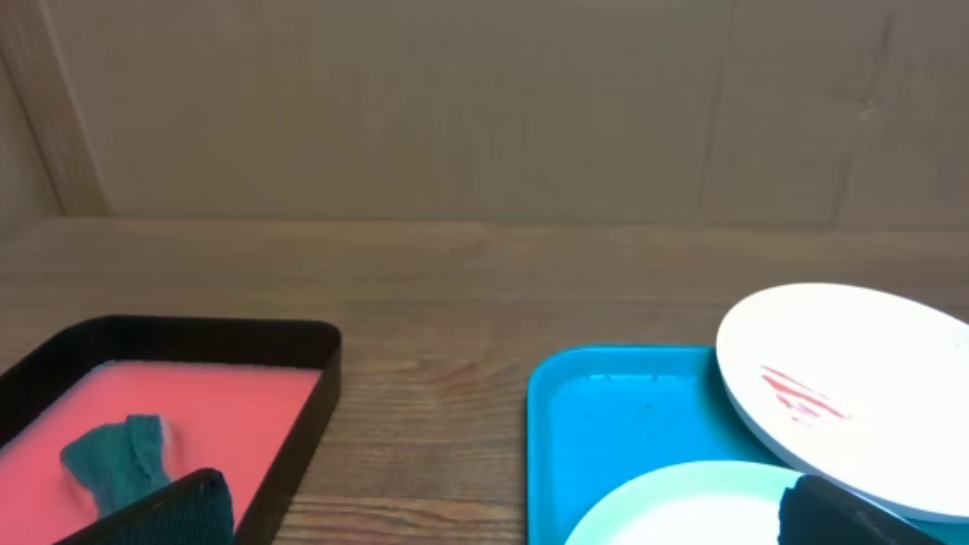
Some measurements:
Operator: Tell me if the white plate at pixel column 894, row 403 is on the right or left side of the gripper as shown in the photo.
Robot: right
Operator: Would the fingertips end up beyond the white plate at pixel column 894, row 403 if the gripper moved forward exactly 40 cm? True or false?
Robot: True
